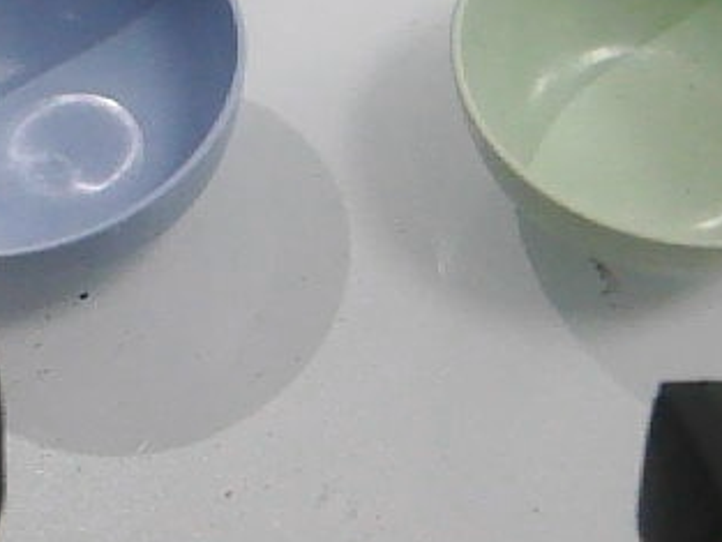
Q: How far off is the point at (707,183) from whoever took this picture? Roughly is fine. Spell it out.
A: three hundred seventy-three millimetres
Q: If you stretched a string from the point at (289,531) straight to the point at (707,183), how long would it be? Roughly is fine. Spell it out.
A: one hundred seventy-five millimetres
Q: Please report the distance between the lens and the point at (358,294). Roughly is fine. Spell it out.
A: three hundred fifty-eight millimetres
Q: Please give distance of the point at (93,153) from the point at (358,294). Roughly is fine. Spell it out.
A: one hundred six millimetres
Q: How far from the camera would you say the point at (289,531) is? Roughly is fine. Spell it out.
A: three hundred twenty-three millimetres
Q: What's the depth to the point at (402,141)? Roughly is fine. Spell it out.
A: three hundred eighty-seven millimetres
Q: What distance is the point at (580,187) from the camera at? Roughly is fine. Spell it out.
A: three hundred seventy-three millimetres
